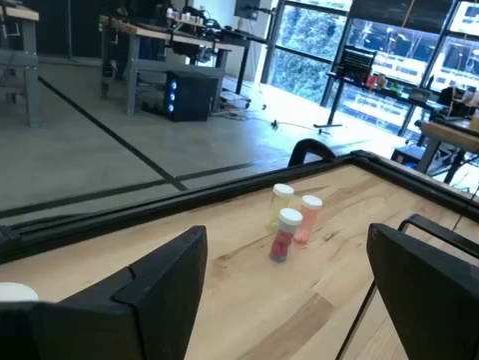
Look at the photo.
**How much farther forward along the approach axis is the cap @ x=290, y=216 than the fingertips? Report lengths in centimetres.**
23.4

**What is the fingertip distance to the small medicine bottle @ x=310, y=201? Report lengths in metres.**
0.308

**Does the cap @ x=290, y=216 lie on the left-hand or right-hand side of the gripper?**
right

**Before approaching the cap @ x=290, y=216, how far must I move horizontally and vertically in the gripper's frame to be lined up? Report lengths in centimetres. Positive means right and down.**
2.7, 10.6

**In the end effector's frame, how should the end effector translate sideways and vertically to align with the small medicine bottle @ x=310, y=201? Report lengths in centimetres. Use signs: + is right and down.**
5.7, 10.8

